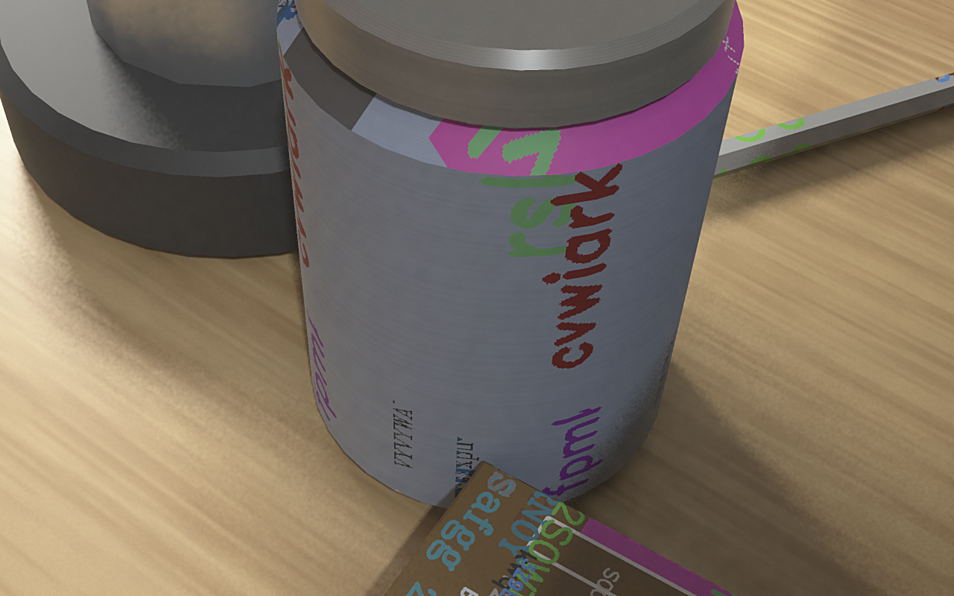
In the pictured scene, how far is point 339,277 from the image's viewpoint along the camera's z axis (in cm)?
24.0

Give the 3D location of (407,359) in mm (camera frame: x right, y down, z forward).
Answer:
(-13, 11, 243)

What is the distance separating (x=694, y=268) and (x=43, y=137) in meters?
0.160

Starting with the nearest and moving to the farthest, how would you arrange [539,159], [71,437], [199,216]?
[539,159], [71,437], [199,216]

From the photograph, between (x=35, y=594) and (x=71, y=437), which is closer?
(x=35, y=594)

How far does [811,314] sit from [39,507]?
18.3 centimetres

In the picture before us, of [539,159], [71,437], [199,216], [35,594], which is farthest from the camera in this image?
[199,216]

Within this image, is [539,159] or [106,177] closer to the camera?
[539,159]

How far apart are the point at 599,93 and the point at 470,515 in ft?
0.298

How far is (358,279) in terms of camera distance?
235 mm

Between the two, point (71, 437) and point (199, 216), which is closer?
point (71, 437)

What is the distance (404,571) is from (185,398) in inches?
3.28

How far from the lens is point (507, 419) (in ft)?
0.824

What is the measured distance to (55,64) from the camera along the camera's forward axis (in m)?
0.321

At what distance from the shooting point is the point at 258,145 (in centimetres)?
30.5

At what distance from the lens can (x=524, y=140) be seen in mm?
202

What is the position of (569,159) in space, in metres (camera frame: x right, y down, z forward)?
(0.014, -0.021, 0.203)

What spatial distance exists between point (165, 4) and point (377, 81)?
0.387 ft

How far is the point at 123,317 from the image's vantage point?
315 mm

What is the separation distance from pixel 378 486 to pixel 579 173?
0.109 m

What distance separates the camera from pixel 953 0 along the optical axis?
407mm

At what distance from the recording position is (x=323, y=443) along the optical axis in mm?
294

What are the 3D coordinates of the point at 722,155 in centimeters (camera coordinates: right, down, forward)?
(6.4, -3.7, 34.6)
